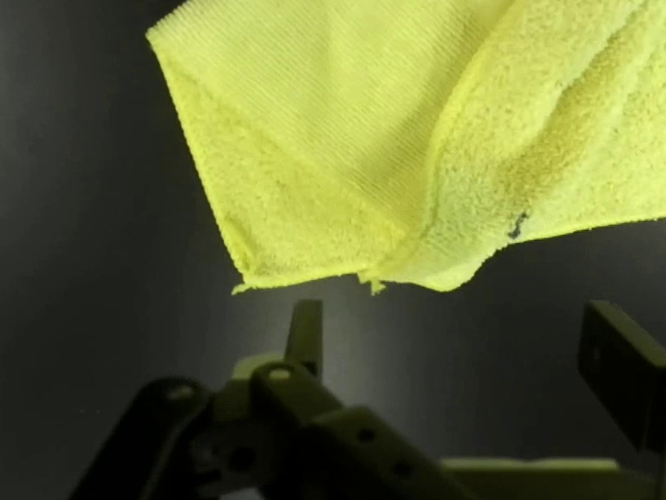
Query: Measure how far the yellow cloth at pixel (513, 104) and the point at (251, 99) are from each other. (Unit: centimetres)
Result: Roughly 7.8 centimetres.
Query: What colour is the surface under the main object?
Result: Dark grey to black
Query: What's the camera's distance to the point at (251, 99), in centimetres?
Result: Roughly 18.2 centimetres.
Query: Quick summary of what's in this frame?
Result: A rumpled, partly folded yellow cloth lies on a dark surface, with dark gripper parts along the bottom of the view.
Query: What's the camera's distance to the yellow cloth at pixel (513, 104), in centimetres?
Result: Roughly 17.2 centimetres.
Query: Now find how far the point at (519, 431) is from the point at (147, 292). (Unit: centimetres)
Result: Roughly 18.9 centimetres.
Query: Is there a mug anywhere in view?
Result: No, there's no mug in view.
